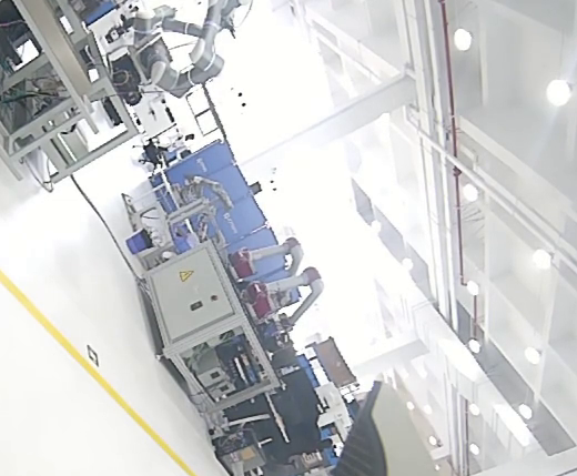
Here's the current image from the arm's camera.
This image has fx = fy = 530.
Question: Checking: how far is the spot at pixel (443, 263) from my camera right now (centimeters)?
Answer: roughly 886.8 centimeters

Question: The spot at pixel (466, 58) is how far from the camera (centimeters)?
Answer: roughly 806.2 centimeters

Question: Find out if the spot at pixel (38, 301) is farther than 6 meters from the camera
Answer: no

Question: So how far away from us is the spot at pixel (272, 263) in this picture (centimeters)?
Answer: roughly 574.3 centimeters

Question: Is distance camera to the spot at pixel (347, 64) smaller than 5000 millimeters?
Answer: no

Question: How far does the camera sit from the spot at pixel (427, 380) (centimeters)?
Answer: roughly 893.5 centimeters

